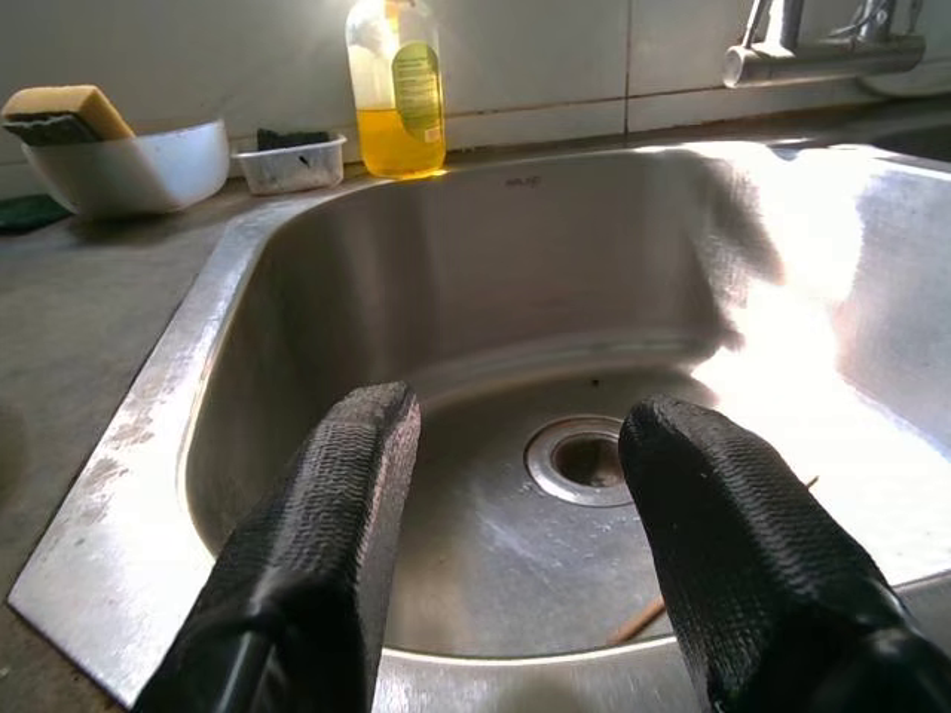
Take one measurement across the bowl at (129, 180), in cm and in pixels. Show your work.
Physical size ≈ 4.9 cm
Opposite edges: (124, 140), (134, 214)
Size in the image = √((134 - 124)² + (214 - 140)²) = 75 px
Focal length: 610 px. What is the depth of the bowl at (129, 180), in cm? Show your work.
Depth = focal length × physical size / size in the image = 610 × 4.9 / 75 = 39.9 cm
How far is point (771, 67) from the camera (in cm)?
45.7
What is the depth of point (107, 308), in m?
0.276
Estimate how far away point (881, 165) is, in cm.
42.1
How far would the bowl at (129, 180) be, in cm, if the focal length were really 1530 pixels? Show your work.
Depth = focal length × physical size / size in the image = 1530 × 4.9 / 75 = 100.0 cm
